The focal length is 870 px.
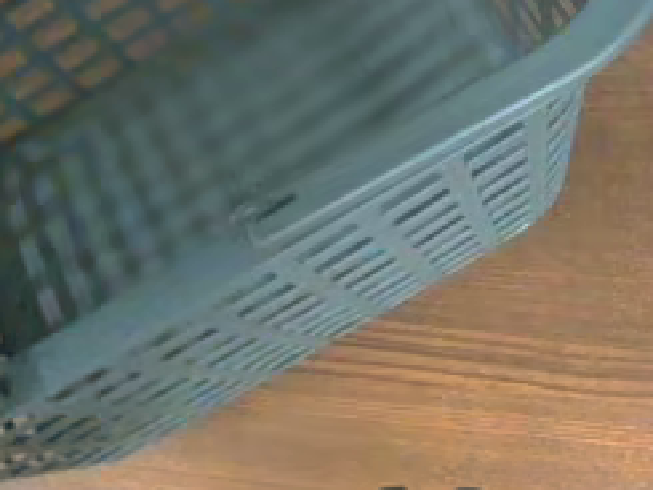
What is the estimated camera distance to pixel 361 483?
1.680 ft

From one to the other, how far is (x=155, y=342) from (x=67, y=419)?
7.8cm

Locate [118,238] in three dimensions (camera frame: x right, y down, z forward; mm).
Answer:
(-130, -5, 573)

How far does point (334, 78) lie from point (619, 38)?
32.6 cm

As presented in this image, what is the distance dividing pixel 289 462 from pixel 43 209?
23.4 cm

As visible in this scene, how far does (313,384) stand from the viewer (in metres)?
0.537

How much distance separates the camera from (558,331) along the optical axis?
49.7cm

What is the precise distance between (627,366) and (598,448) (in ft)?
0.162

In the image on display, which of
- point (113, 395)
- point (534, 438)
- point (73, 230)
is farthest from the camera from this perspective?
point (73, 230)

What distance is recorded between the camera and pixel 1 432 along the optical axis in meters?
0.329

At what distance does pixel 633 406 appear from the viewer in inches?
18.66

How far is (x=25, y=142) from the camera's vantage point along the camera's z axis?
60.9 cm

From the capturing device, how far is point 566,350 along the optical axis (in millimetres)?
493

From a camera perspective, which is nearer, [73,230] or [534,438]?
[534,438]

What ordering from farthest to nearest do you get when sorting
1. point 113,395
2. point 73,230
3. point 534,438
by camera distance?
point 73,230 > point 534,438 > point 113,395

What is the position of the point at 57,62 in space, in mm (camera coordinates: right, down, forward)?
(-169, -117, 574)

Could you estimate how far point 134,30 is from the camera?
581 mm

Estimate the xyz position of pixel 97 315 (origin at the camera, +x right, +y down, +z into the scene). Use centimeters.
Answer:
(-6.9, 2.1, 27.7)

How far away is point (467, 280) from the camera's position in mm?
522

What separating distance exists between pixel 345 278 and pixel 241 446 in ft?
0.675

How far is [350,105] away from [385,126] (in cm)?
2.8

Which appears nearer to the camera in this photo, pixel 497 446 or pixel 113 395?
pixel 113 395

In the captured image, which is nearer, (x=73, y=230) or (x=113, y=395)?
(x=113, y=395)
